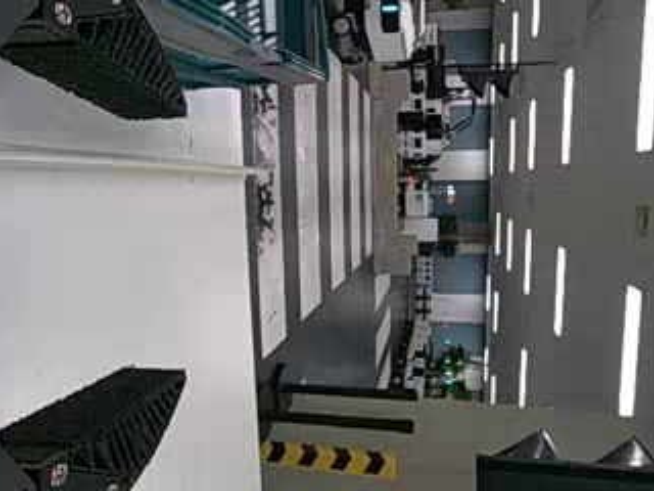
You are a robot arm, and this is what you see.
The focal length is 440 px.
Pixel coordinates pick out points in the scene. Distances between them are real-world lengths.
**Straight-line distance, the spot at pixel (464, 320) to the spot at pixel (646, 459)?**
12.0 m

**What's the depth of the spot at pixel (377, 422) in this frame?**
2.4 m

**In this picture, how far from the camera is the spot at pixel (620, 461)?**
1.6 m

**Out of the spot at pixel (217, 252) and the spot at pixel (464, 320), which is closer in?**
the spot at pixel (217, 252)

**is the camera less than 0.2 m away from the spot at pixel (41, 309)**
no

